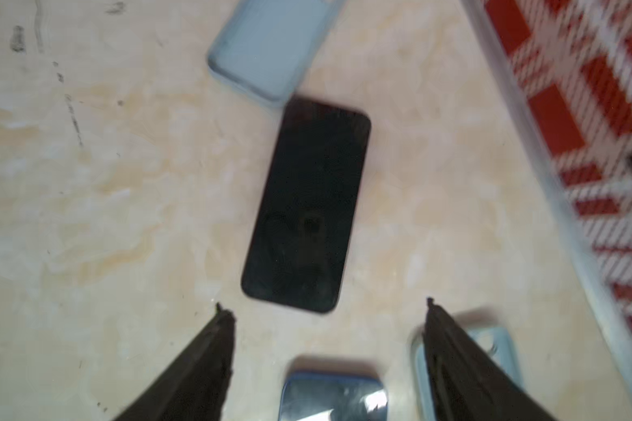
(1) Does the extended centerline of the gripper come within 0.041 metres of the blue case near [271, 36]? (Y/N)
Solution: N.
